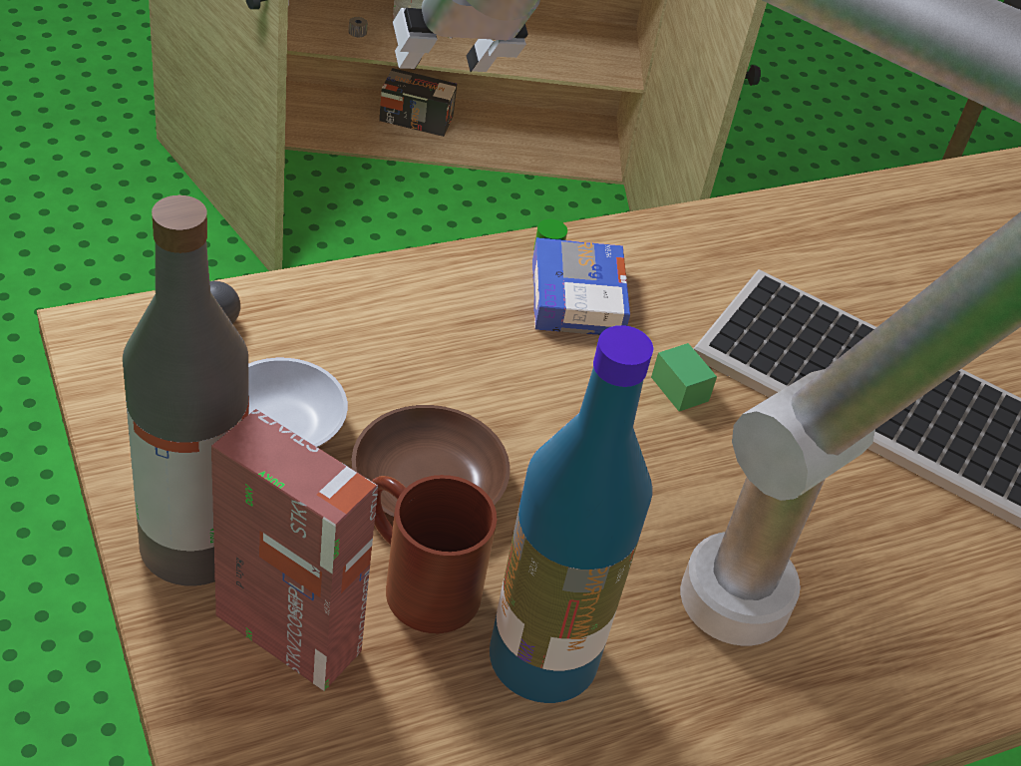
**Question:** What distance is the box seen at 291,547 from the camera at? Give it in meters. Reply in plain English.
**Answer:** 0.86 metres from the camera.

**Question:** In this picture, how far from the camera is the block seen at 683,377? Give it in meters. Reply in plain English.
**Answer:** Looks like 1.15 metres.

**Question:** What distance is point 245,629 from the camera at? Give it in meters. Reply in plain English.
**Answer:** Approximately 0.96 metres.

**Question:** What distance separates the block seen at 683,377 from the box seen at 291,547? Give it in meters. Reply in plain English.
**Answer:** It comes to 0.41 metres.

**Question:** Which one is more in the foreground, the keyboard seen at 921,439 or the bottle seen at 180,398? Reply in plain English.
**Answer:** It looks like the bottle is nearer.

**Question:** Who's closer to the camera, point 426,59 or point 999,393? Reply in plain English.
**Answer:** I'd say point 999,393.

